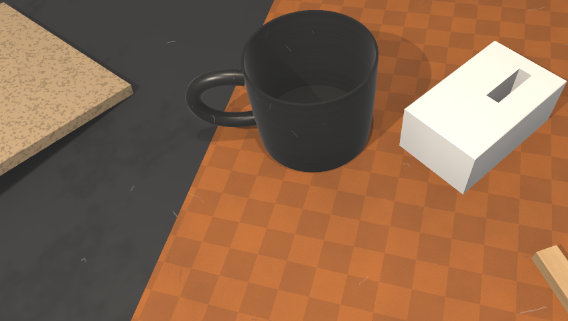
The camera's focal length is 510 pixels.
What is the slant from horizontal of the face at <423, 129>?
90 deg.
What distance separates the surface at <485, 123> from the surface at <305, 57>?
12 cm.
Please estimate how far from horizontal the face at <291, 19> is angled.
90 deg.
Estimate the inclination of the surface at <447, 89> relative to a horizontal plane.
0 deg.
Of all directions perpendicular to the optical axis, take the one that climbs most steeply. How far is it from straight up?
54 deg.
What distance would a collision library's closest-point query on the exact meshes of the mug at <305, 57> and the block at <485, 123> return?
2 cm.
